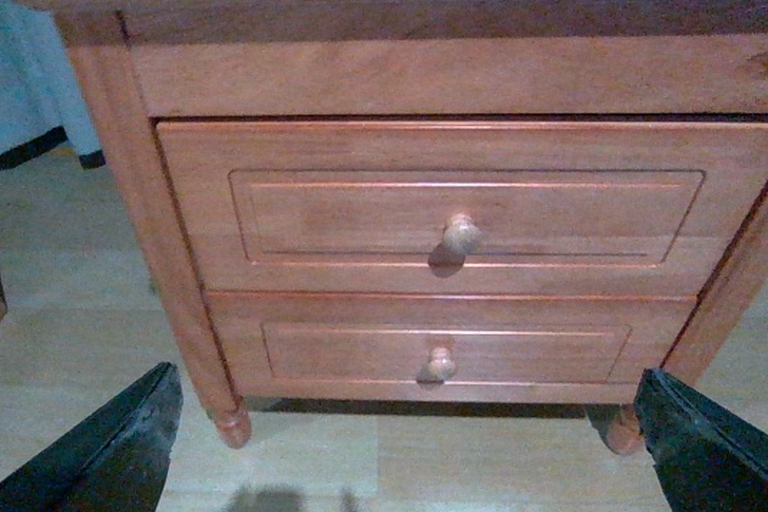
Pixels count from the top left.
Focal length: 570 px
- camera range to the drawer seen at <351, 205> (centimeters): 36.5
